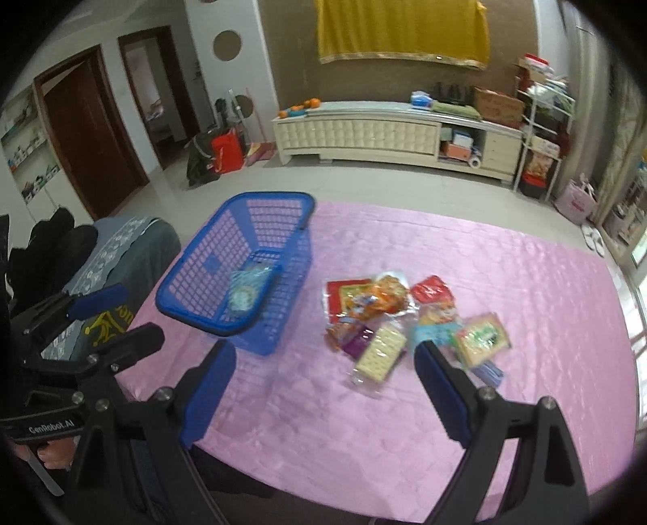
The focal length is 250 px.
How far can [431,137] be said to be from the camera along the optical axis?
4.251 feet

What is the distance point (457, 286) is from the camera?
0.390 meters

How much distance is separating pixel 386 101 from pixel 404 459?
1995 mm

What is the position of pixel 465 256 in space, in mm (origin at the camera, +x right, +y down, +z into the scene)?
(278, -36, 430)

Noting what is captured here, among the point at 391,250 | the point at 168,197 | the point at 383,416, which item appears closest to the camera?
the point at 383,416

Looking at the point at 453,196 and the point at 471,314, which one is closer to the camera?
the point at 471,314

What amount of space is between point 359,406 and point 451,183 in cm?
153.0

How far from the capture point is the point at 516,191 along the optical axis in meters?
1.279

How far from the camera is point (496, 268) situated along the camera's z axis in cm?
40.0

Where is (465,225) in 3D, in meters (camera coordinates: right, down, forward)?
(0.317, -0.111, 0.485)

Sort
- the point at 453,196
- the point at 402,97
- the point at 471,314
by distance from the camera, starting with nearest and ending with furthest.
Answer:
the point at 471,314 → the point at 453,196 → the point at 402,97

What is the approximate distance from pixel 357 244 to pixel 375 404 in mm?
302

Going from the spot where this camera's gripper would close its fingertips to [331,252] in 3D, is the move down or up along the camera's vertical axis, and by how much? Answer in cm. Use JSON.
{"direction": "up", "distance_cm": 7.9}

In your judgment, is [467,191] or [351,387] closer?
[351,387]

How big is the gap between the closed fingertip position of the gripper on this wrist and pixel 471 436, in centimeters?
8.9

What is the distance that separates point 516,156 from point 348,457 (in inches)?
72.39

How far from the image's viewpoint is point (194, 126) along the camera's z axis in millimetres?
2710

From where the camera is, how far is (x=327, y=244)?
0.493 metres

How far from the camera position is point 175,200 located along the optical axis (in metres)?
1.722

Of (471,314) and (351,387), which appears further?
(471,314)

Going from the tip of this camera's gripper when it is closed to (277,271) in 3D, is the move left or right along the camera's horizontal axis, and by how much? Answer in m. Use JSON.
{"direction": "left", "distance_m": 0.057}

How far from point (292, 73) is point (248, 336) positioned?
6.637 ft

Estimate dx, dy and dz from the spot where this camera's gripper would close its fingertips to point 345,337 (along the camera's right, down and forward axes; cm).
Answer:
(2.9, 5.2, 21.5)

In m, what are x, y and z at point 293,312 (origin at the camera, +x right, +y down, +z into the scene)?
(-0.051, 0.062, 0.399)

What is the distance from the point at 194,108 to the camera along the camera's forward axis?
248.6 cm

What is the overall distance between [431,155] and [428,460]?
1661mm

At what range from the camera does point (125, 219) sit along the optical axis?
793mm
